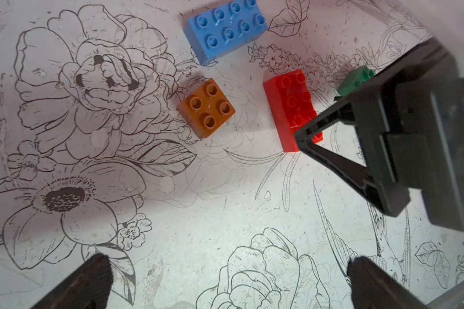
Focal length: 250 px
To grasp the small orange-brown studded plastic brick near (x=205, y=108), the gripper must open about 3 cm.
